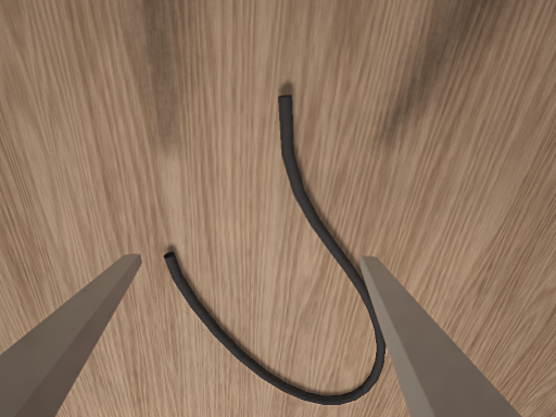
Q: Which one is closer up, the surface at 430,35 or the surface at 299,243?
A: The surface at 430,35.
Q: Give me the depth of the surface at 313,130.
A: Approx. 0.136 metres.
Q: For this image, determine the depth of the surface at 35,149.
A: Approx. 0.137 metres.
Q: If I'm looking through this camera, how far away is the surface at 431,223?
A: Approx. 0.160 metres.
